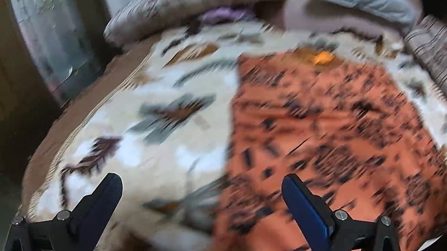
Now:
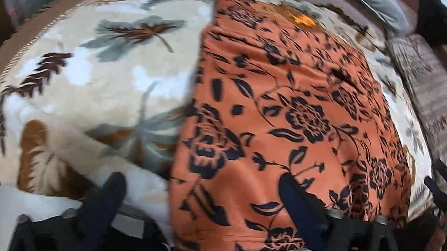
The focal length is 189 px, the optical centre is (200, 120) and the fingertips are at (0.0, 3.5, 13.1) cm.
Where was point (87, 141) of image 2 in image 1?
[145, 211]
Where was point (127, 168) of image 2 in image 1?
[180, 231]
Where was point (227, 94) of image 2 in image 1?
[257, 161]
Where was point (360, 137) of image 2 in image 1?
[390, 163]
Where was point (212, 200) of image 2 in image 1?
[248, 250]
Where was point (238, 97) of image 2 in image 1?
[267, 160]
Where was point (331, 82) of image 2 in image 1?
[355, 117]
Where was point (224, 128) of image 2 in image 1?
[256, 191]
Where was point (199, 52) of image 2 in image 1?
[230, 125]
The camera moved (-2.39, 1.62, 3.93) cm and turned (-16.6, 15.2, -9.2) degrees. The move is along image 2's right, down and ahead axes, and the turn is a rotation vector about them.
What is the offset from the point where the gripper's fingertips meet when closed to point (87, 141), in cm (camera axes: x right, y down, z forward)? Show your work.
Same point in image 1: (145, 211)
Lens distortion: too large to triangulate
Depth ~ 14.3 cm
Right of the camera ~ -9.9 cm
Down from the camera ~ 1.9 cm
Offset = (right, down, depth) - fingertips = (-9.9, 1.9, 14.3) - (0.0, 3.5, 13.1) = (-9.9, -1.6, 1.2) cm
Between the fingers? no
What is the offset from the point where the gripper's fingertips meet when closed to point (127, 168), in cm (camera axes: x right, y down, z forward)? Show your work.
Same point in image 1: (180, 231)
Lens distortion: too large to triangulate
Depth ~ 13.9 cm
Right of the camera ~ -5.9 cm
Down from the camera ~ 3.8 cm
Offset = (right, down, depth) - fingertips = (-5.9, 3.8, 13.9) - (0.0, 3.5, 13.1) = (-5.9, 0.3, 0.8) cm
Between the fingers? no
